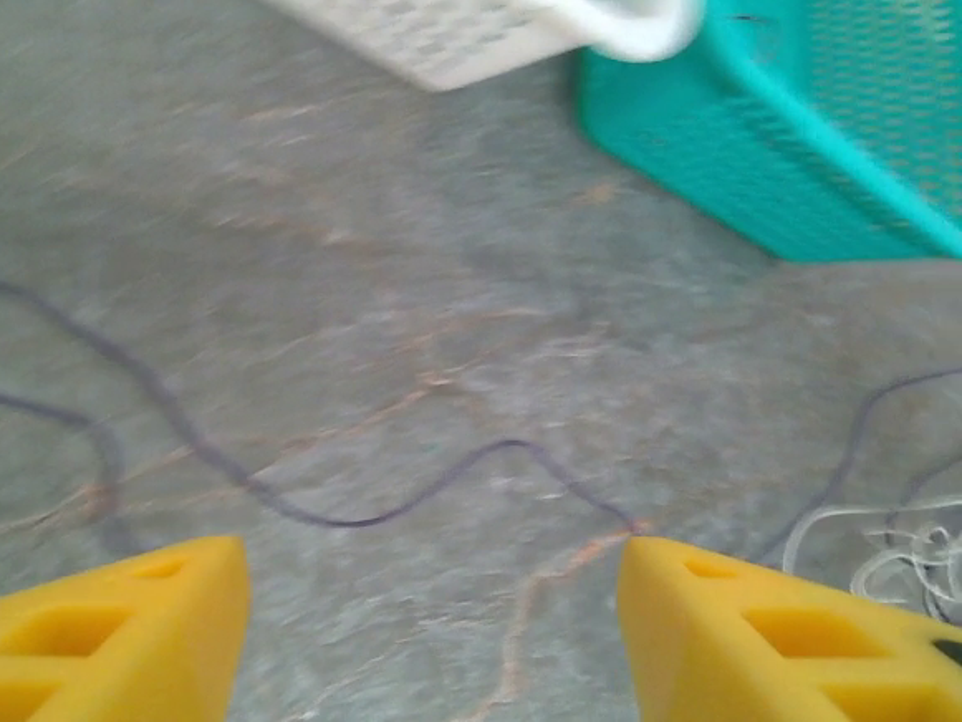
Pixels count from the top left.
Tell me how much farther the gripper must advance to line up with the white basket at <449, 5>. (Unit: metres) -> Roughly 0.176 m ahead of the tips.
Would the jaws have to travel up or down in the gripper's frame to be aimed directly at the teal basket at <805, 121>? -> Move the gripper up.
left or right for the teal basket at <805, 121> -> Right!
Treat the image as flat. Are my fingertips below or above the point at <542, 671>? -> The fingertips appear above the point at <542, 671> in the image.
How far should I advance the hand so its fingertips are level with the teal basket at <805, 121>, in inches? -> 7.7 in from the fingertips.
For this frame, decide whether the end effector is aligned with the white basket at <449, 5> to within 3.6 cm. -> nope
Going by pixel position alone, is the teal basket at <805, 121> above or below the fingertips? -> In the picture, the teal basket at <805, 121> is above the fingertips.
